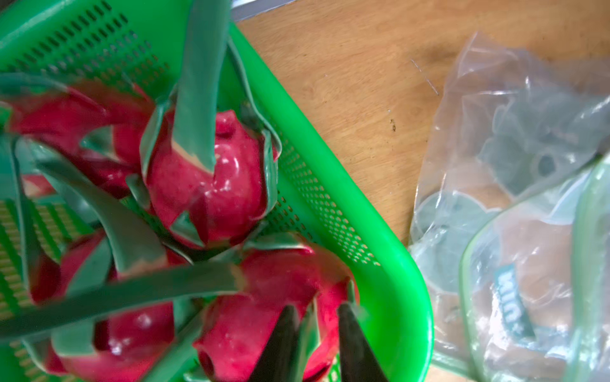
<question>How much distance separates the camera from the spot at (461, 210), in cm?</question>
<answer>About 23.4 cm from the camera.</answer>
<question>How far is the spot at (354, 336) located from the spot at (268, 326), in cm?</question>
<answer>6.5 cm or so.</answer>
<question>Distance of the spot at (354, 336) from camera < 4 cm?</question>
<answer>No.</answer>
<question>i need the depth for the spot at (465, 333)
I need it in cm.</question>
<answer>I'd say 22.0 cm.</answer>
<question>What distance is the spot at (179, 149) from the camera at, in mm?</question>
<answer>The spot at (179, 149) sits about 118 mm away.</answer>
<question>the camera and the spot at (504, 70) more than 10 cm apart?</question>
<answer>Yes.</answer>
